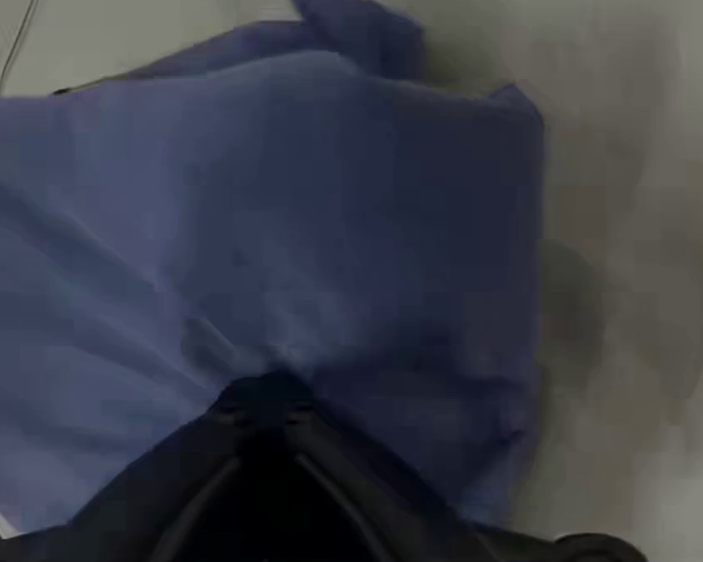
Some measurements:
- Need depth of pixel column 627, row 37 from the camera. A rough figure will do.
- Approximately 9 cm
- Pixel column 635, row 457 and pixel column 363, row 52: distance? A rough figure will do.
- Approximately 12 cm
- What's the camera's distance to pixel column 635, row 457? A rough figure will do.
- Approximately 9 cm
- How much extra depth does pixel column 386, row 34 have over pixel column 258, row 416? A rough figure will do.
- Approximately 3 cm
- pixel column 363, row 52 further from lens than pixel column 326, row 414
- Yes
- the depth at pixel column 593, row 24? A rough figure will do.
- Approximately 10 cm
- need distance pixel column 386, row 34 to pixel column 326, row 414
A rough figure will do.
- Approximately 10 cm
- Give me the direct distance from pixel column 258, row 416 to pixel column 627, row 37. A rough figure will do.
- Approximately 12 cm
